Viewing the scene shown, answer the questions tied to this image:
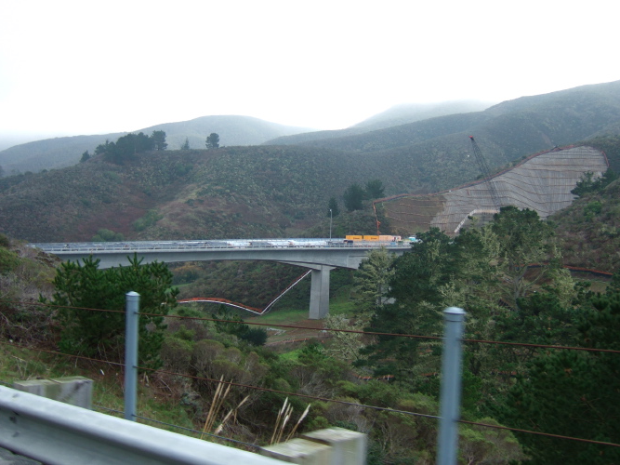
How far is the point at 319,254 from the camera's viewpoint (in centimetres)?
4569

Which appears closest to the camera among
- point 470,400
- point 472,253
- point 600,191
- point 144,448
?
point 144,448

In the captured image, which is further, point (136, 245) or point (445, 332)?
point (136, 245)

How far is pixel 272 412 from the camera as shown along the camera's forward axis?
28.2ft

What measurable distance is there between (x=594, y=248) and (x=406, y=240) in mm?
16258

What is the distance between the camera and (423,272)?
21.7 meters

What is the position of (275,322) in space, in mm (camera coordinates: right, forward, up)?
(-2819, 41893, -7342)

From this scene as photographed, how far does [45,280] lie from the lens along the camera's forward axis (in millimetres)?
12150

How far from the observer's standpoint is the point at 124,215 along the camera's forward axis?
247 ft

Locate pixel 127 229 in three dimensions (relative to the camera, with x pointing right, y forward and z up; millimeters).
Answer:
(-25639, 71944, 452)

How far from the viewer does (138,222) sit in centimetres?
7189

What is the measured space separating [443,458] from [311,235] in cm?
6236

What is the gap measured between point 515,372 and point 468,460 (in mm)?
11705

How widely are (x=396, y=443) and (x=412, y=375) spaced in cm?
1137

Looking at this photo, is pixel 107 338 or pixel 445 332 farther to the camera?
pixel 107 338

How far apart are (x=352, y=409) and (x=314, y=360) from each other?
526 cm

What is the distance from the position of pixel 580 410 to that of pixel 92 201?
259ft

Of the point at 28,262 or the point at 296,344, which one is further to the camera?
the point at 296,344

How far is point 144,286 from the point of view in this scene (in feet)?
27.1

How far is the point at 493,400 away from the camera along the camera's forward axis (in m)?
14.6

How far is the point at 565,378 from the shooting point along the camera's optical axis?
4843 millimetres

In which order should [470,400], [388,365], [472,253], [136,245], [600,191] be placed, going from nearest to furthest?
[470,400], [388,365], [472,253], [136,245], [600,191]

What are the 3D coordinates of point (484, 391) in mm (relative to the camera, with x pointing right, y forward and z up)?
(6064, 17809, -5535)
